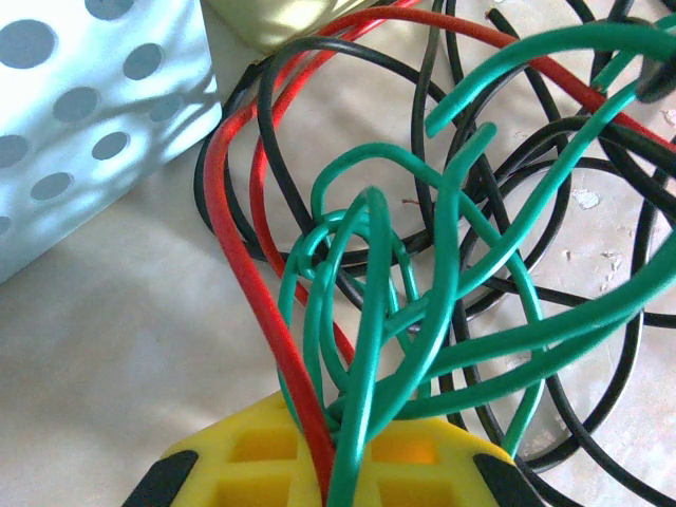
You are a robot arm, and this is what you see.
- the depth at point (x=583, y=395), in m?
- about 0.107 m
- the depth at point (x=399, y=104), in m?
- about 0.126 m
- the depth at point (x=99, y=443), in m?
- about 0.096 m
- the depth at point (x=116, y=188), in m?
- about 0.103 m
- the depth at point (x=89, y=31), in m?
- about 0.065 m
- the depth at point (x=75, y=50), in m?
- about 0.066 m
